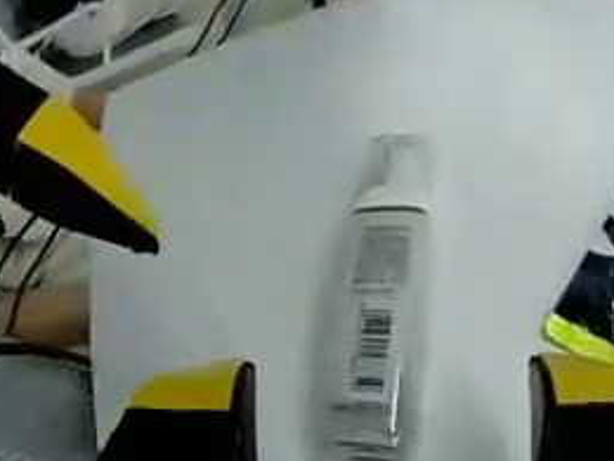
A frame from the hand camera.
Q1. Guess how far the spot at (190, 381) is from the lens. A rough figure will do.
A1. In this image, the depth of the spot at (190, 381) is roughly 10 cm.

Q2. depth from camera for the spot at (301, 369)
A rough figure will do.
A2. From where the picture was taken, the spot at (301, 369) is about 18 cm away.

Q3. Which would the camera see as farther away: the spot at (298, 22) or the spot at (376, 173)?
A3. For the spot at (298, 22) versus the spot at (376, 173), the deeper object is the spot at (298, 22).

Q4. Where along the depth axis is the spot at (447, 88), counting from the camera? A rough figure will do.
A4. By my estimate, the spot at (447, 88) is 25 cm from the camera.

